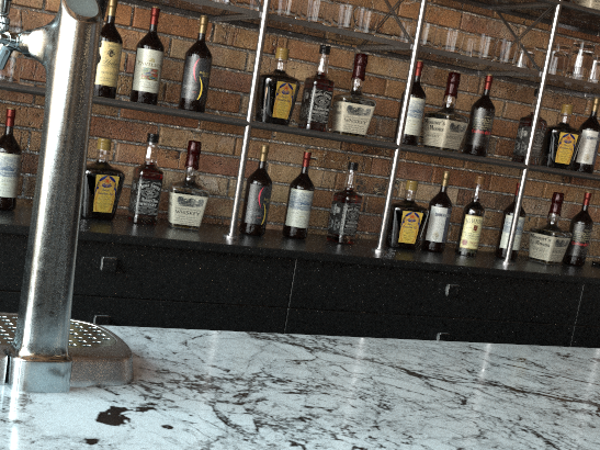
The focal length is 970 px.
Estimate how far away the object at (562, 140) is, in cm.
373.7
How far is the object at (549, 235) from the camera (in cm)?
380.3
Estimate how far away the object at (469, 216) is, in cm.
364.1
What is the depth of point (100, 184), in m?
2.945
